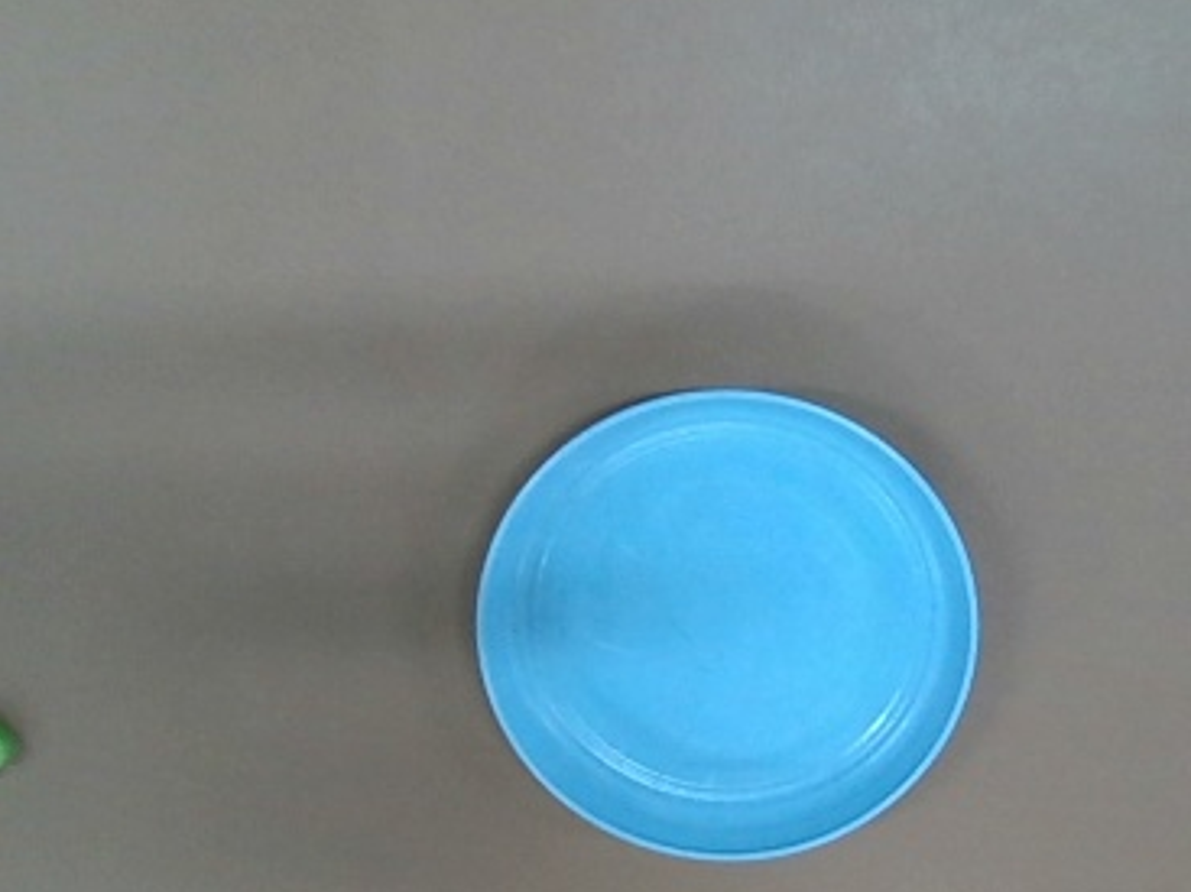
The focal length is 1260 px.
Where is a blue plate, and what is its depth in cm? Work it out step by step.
Position in the image: (728, 595)
Edge pixels: (478, 624), (975, 624)
Size in pixels = 975 - 478 = 497 px
Physical size ≈ 19.6 cm
Depth = focal length × physical size / size in pixels = 1260 × 19.6 / 497 = 49.7 cm
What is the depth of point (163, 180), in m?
0.472
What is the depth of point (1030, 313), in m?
0.482
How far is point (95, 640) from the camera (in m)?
0.525
